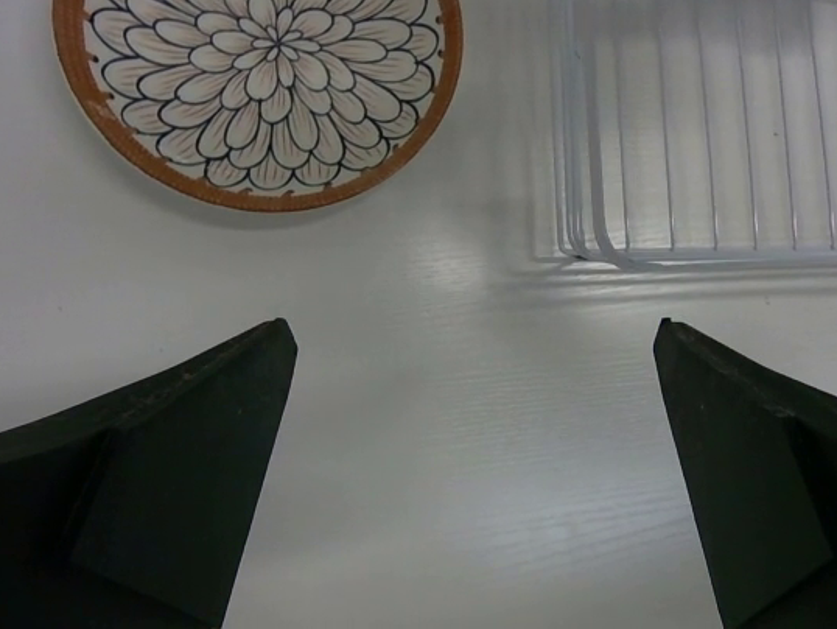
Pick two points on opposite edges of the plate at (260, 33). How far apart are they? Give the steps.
Real size: about 20.1 cm
Opposite edges: (56, 46), (461, 46)
Apparent size = 461 - 56 = 405 px
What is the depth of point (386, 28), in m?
0.351
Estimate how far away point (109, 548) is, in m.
0.079
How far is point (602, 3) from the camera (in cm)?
40.4
